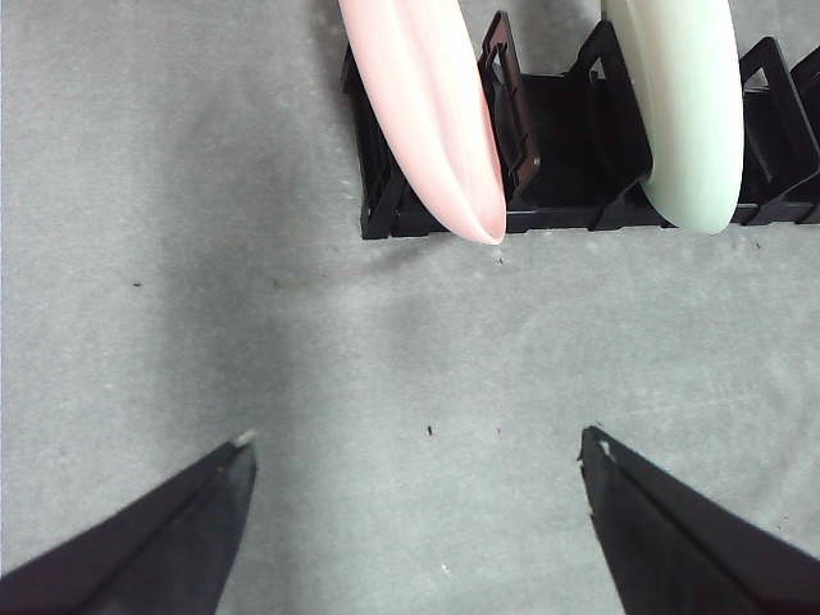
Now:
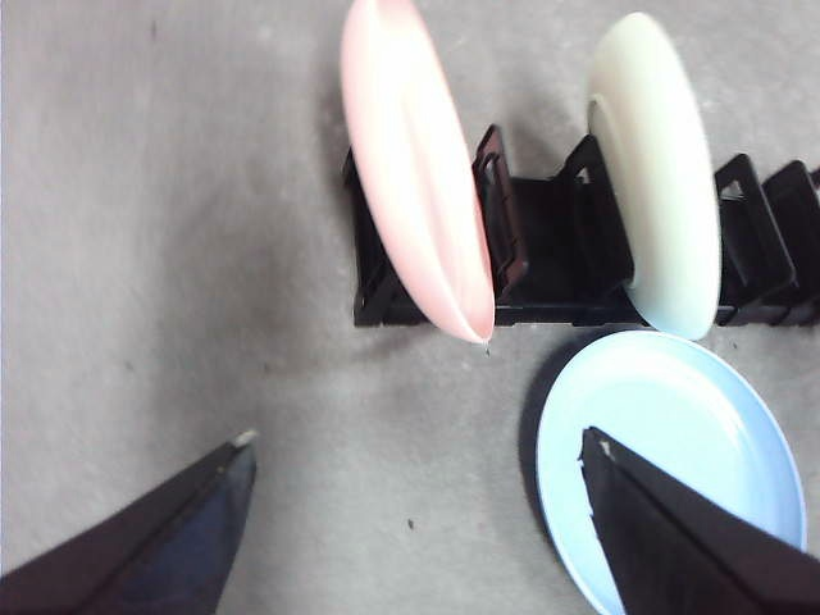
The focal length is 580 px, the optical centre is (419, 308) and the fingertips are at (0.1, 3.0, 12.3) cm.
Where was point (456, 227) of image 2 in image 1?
[464, 129]
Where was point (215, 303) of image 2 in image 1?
[218, 218]
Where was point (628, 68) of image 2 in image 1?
out of view
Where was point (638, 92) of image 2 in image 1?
out of view
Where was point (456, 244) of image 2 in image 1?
[465, 146]
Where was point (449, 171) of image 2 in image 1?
[453, 68]
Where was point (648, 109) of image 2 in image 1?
out of view
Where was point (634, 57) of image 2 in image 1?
out of view
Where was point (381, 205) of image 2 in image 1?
[384, 110]
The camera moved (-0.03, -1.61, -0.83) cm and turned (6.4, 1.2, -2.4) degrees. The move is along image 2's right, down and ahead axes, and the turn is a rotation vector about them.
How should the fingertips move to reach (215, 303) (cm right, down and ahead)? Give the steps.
Same point in image 1: (218, 218)
Lens distortion: small
Without the rotation = (218, 218) rotated by (-6.4, -1.2, 2.4) degrees = (209, 275)
Disparity in y = 275 - 303 = -28 px
Pixels from centre = 275 - 308 = -33 px
Depth = (focal length * move down - pixels from centre * move ahead) / disparity = (580 * (-1.61) - (-33) * (-0.83)) / (-28) = (-933.8 - 27.39) / (-28) = -961.19 / (-28) = 34.3 cm
Right of the camera = (x - centre x) * depth / focal length = (215 - 419) * 34.3 / 580 = -12.1 cm
Down from the camera = (y - centre y) * depth / focal length = (303 - 308) * 34.3 / 580 = -0.3 cm
Offset = (right, down, depth) - fingertips = (-12.1, -0.3, 34.3) - (0.1, 3.0, 12.3) = (-12.2, -3.3, 22.0) cm
Between the fingers? no
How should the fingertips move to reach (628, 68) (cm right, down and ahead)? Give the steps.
Same point in image 1: out of view, so can't triangulate
Depth by eye ≈ 30.8 cm
Right of the camera ≈ 11.0 cm
Down from the camera ≈ -12.6 cm
Offset = (right, down, depth) - fingertips = (11.0, -12.6, 30.8) - (0.1, 3.0, 12.3) = (10.9, -15.6, 18.5) cm
Between the fingers? no
